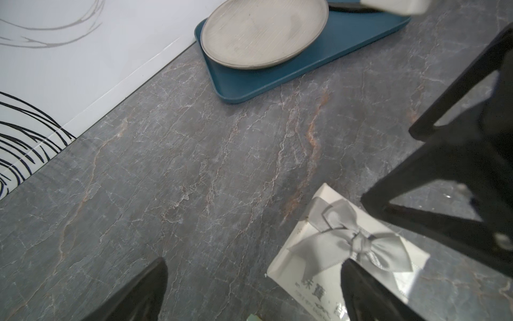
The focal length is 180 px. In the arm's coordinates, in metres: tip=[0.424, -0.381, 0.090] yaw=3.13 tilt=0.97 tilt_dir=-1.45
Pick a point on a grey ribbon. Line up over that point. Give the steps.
Grey ribbon: at (328, 248)
Where the gripper would land: (271, 263)
Offset right in the picture ≈ 0.044 m
Offset up in the picture ≈ 0.008 m
Picture right, in the arm's axes = (cos(yaw), sin(yaw)) = (cos(3.13), sin(3.13)) = (-1.000, 0.012)
Picture up, in the arm's axes = (-sin(yaw), cos(yaw)) = (-0.012, -1.000)
Move = offset right · picture right + offset up · picture up = 0.044 · (-1.000, 0.012) + 0.008 · (-0.012, -1.000) = (-0.044, -0.007) m
Goal = tip + move = (0.424, -0.381) + (-0.044, -0.007) = (0.380, -0.388) m
Distance to move = √((-0.044)² + (-0.007)²) = 0.045 m
Lined up before the move (within 0.02 m)? 0.045 ≥ 0.02, so no
